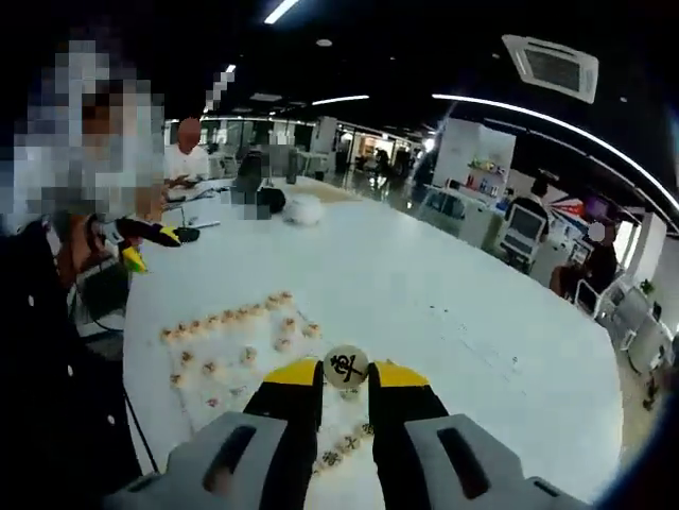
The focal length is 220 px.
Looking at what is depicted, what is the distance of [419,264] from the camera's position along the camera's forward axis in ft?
2.10

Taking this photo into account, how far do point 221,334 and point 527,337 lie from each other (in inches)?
25.43

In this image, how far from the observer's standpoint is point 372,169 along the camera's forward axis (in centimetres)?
532.4

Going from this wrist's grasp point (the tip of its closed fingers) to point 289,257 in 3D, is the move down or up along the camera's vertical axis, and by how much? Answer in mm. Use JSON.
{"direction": "up", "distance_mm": 52}

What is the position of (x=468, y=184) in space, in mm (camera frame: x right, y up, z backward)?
(2120, 1243, -3312)

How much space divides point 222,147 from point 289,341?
6.37 metres

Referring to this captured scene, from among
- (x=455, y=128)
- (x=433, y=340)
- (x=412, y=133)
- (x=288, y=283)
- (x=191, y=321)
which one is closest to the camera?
(x=191, y=321)

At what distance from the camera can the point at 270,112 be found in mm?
4960

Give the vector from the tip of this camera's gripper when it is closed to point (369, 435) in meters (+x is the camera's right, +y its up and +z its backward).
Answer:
(0.017, -0.152, -0.071)

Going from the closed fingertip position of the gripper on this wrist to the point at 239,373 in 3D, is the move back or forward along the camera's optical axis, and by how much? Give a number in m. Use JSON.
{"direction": "forward", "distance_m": 0.126}

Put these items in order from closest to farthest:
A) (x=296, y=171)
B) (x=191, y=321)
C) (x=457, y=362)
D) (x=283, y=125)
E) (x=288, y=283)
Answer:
(x=191, y=321) < (x=457, y=362) < (x=288, y=283) < (x=296, y=171) < (x=283, y=125)

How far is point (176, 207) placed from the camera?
2.550ft

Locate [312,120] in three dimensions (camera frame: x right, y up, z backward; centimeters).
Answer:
(-88.5, 365.0, -519.9)

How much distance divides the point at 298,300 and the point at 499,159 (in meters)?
4.00

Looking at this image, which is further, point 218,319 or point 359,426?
point 218,319

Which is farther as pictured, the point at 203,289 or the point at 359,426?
the point at 203,289

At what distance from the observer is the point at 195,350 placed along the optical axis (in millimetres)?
264

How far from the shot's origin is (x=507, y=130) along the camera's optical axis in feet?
10.91

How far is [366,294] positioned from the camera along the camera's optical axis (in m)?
0.47

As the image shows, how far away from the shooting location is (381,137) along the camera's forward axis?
500.8cm

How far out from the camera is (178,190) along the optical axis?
1033mm

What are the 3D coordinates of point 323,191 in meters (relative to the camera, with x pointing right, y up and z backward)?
(-0.135, 0.393, -1.320)

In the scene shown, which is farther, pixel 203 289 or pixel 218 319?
pixel 203 289

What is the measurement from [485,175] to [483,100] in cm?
135.6

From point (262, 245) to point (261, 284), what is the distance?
183 millimetres

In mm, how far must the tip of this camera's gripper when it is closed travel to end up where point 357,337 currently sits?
245

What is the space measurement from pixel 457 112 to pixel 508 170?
1884 millimetres
